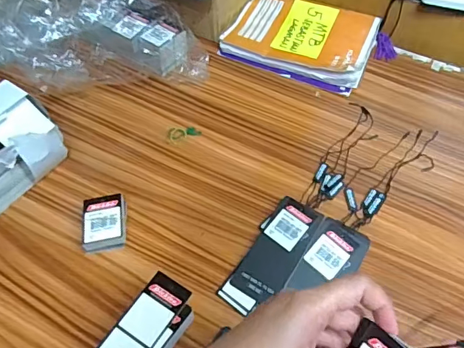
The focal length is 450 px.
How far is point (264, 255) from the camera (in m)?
0.442
